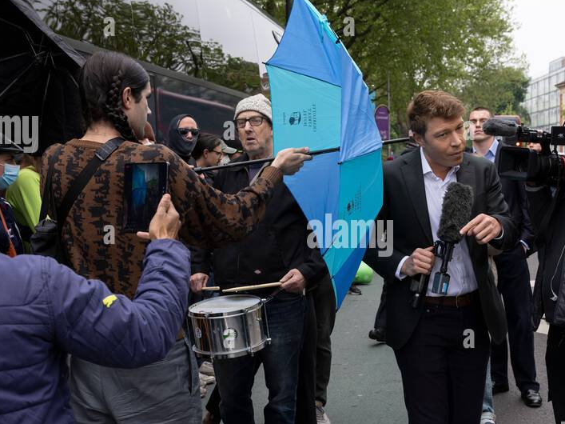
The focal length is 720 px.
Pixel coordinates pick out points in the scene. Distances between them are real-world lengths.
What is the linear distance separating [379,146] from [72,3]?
13.8 ft

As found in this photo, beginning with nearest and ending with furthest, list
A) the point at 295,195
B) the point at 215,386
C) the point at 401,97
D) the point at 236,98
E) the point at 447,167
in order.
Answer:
the point at 295,195
the point at 447,167
the point at 215,386
the point at 236,98
the point at 401,97

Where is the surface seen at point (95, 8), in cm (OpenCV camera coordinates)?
(-163, -178, 673)

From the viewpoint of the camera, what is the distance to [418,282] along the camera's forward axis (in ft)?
10.3

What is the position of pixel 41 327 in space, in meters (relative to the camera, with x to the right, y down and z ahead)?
(-0.54, 0.26, 1.67)

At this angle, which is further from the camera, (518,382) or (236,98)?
(236,98)

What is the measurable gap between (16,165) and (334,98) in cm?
210

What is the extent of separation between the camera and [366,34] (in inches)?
1023

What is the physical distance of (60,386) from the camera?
70.7 inches

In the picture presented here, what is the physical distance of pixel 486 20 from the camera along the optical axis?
35073 mm

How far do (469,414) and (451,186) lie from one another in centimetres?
106

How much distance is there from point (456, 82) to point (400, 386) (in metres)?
36.3

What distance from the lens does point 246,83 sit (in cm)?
1125

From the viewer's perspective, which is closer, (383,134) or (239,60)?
(239,60)

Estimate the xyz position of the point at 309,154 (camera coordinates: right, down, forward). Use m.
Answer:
(0.11, -0.22, 2.82)

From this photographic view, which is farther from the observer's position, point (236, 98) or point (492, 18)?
point (492, 18)

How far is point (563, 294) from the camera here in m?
3.00

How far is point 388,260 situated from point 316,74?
0.99 m

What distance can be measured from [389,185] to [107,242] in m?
1.46

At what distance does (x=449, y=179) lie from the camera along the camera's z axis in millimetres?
3403

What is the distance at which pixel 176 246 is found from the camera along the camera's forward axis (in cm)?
198

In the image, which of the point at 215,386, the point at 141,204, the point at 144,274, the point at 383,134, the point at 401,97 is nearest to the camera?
the point at 144,274

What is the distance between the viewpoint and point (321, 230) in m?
2.84
